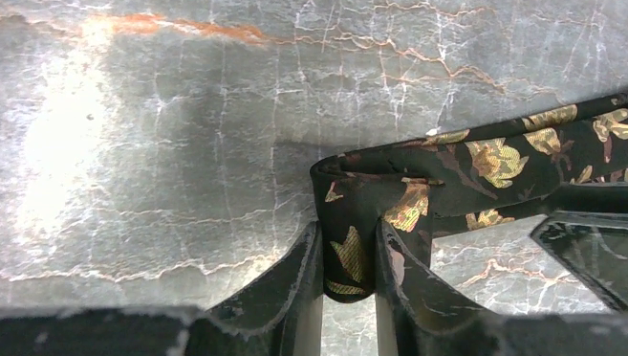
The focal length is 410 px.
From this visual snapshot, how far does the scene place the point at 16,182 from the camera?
135 mm

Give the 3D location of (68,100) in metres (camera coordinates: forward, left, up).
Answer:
(0.134, 0.075, 0.024)

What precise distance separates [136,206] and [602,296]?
15.9 centimetres

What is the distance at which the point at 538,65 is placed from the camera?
0.19 meters

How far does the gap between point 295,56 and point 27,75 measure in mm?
82

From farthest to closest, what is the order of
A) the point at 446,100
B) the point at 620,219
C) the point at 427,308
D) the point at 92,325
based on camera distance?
the point at 446,100, the point at 620,219, the point at 427,308, the point at 92,325

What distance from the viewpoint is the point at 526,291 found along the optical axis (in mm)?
217

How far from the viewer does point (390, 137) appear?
0.559 feet

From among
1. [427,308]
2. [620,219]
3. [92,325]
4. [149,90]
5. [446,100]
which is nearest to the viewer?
[92,325]

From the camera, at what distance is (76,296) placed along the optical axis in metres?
0.15

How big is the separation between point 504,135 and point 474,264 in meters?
0.07

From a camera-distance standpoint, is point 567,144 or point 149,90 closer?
point 149,90

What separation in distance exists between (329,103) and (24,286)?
119mm

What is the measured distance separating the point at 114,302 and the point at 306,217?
2.93 inches

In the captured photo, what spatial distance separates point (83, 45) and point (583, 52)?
0.21m

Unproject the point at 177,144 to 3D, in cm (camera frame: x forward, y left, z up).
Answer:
(14.6, 4.6, 1.2)

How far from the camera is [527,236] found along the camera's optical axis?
0.21 meters

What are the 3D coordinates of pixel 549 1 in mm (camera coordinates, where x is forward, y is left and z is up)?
(180, -108, 82)

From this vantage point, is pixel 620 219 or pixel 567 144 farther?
pixel 567 144

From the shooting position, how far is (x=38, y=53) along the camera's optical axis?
12.9 cm

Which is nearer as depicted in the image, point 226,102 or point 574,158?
point 226,102

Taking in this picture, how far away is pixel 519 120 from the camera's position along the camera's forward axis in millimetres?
187

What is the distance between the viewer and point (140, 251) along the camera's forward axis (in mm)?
151
